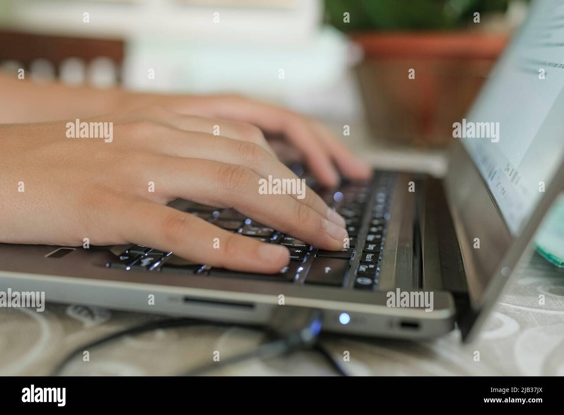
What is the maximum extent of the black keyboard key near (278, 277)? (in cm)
3.3cm.
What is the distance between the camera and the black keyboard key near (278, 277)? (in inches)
11.0in.
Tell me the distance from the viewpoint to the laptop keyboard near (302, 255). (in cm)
31.0cm.
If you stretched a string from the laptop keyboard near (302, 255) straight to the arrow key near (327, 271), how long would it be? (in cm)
2.5cm.
